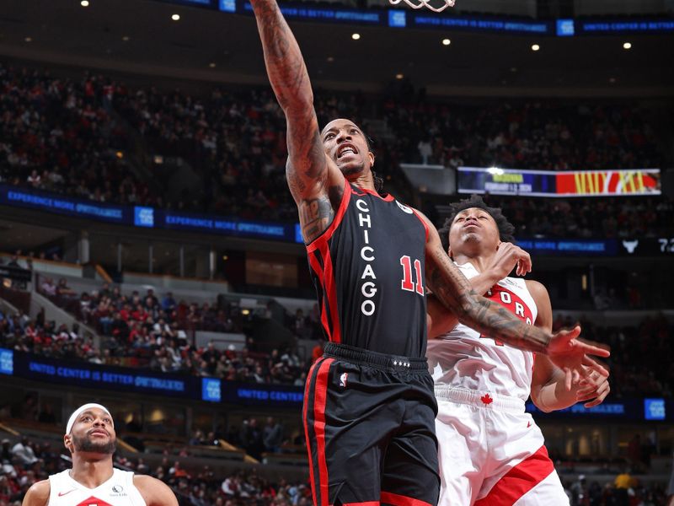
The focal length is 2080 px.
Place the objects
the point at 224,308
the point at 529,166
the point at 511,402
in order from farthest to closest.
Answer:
the point at 529,166 → the point at 224,308 → the point at 511,402

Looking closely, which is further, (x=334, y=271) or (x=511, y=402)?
(x=511, y=402)

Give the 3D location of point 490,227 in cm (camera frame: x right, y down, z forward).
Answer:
(89, -15, 1209)

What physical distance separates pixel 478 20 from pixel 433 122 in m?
6.20

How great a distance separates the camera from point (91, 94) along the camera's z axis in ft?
215

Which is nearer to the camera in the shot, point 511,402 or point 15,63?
point 511,402

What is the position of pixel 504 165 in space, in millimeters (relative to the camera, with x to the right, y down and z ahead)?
(5748, -2997, 71562)

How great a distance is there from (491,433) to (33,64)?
59082 millimetres

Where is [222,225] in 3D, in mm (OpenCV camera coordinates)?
(-3451, -828, 62937)

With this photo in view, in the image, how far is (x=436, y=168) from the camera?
232ft

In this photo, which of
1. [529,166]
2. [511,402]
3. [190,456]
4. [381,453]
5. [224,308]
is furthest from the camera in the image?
[529,166]

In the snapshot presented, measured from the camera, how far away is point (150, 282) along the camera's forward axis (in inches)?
2416

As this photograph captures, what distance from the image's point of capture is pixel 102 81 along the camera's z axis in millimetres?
67437

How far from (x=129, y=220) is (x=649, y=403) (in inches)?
613

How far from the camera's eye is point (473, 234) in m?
12.0

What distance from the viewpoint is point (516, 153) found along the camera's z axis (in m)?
72.6

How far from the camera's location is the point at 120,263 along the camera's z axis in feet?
210

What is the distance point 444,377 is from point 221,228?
52122 millimetres

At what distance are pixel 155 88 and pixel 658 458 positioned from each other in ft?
77.6

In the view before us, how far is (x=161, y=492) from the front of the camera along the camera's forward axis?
13.7 metres

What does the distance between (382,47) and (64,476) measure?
59099 millimetres

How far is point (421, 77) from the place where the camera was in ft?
249

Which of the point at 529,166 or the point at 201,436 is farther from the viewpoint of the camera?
the point at 529,166
